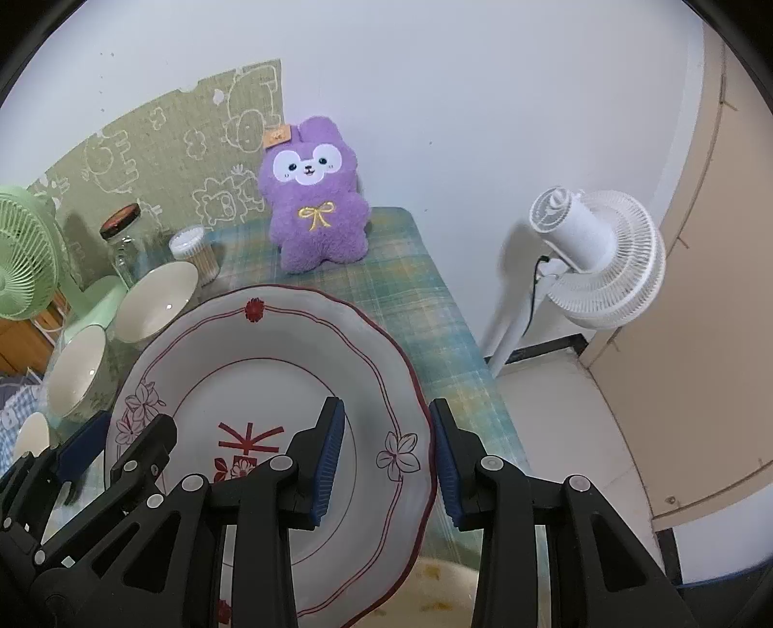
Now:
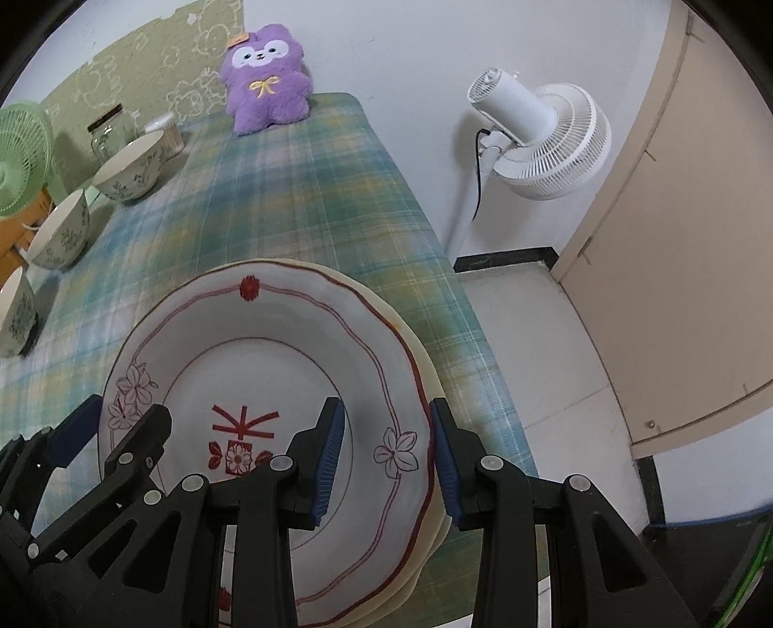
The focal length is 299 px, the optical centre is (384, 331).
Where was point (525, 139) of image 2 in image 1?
[584, 267]
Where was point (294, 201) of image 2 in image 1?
hidden
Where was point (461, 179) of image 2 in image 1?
[505, 288]
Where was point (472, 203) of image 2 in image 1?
[522, 325]
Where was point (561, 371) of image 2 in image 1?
[589, 459]
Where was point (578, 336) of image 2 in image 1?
[605, 422]
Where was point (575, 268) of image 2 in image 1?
[604, 355]
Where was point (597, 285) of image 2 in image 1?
[626, 372]
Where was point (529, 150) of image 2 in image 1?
[588, 279]
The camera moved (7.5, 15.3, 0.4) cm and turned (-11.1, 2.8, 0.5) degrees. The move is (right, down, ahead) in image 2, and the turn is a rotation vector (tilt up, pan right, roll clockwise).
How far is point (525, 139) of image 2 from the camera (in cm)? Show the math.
Match in image 1: (584, 267)
Lens distortion: too large to triangulate
Estimated depth: about 42.4 cm
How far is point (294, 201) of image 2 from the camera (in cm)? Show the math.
Match in image 1: hidden, so can't triangulate
Estimated depth: about 25.6 cm
